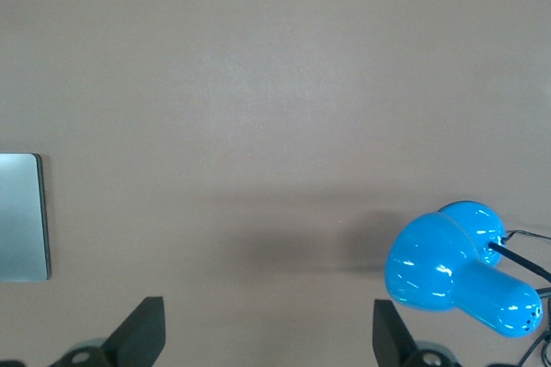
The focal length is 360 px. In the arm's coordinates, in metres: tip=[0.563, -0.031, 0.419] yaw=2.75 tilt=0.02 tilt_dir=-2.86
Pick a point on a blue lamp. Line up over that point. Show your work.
Blue lamp: at (444, 259)
Going straight down, the gripper lands at: (282, 188)
Offset right in the picture ≈ 0.167 m
Offset up in the picture ≈ -0.046 m
Picture right, in the arm's axes = (cos(yaw), sin(yaw)) = (cos(2.75), sin(2.75)) = (-0.924, 0.382)
Picture up, in the arm's axes = (-sin(yaw), cos(yaw)) = (-0.382, -0.924)
Move = offset right * picture right + offset up * picture up = 0.167 * (-0.924, 0.382) + (-0.046) * (-0.382, -0.924) = (-0.137, 0.106) m
Goal = tip + move = (0.563, -0.031) + (-0.137, 0.106) = (0.426, 0.075) m
Distance to move = sqrt((-0.137)^2 + 0.106^2) = 0.173 m
Lined up already (within 0.02 m)? 0.173 >= 0.02, so no
